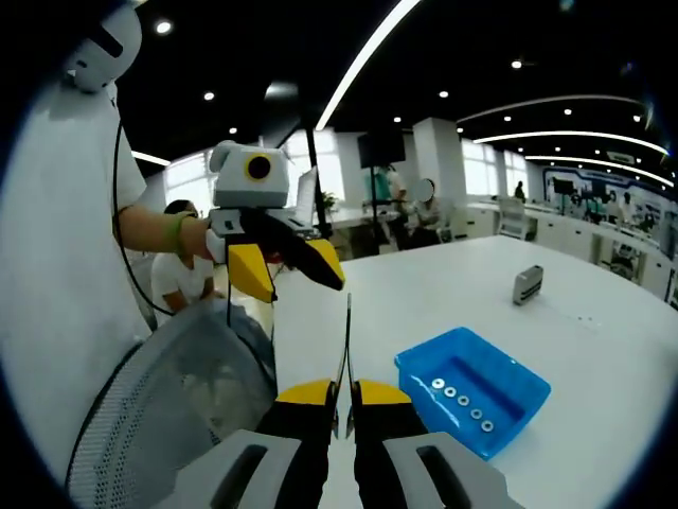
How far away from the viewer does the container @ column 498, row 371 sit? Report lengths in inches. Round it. Depth: 8 inches.
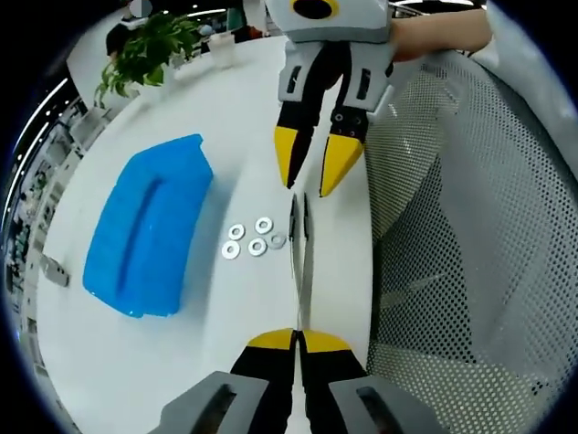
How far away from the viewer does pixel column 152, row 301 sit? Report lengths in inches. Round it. Depth: 4 inches.
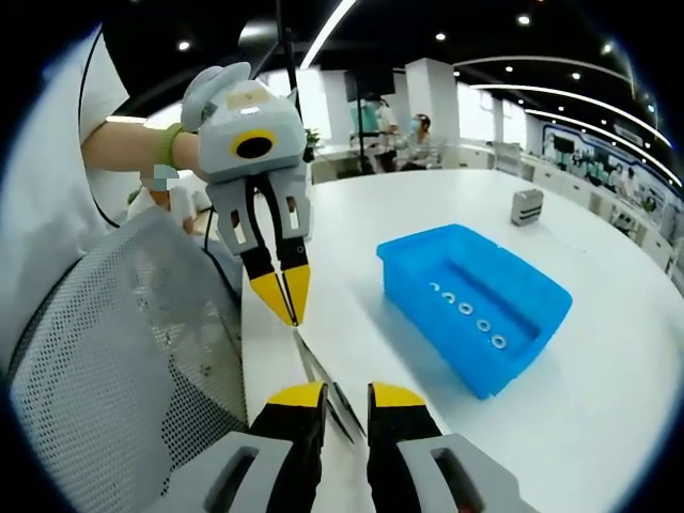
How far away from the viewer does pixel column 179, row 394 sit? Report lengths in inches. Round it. Depth: 5 inches.
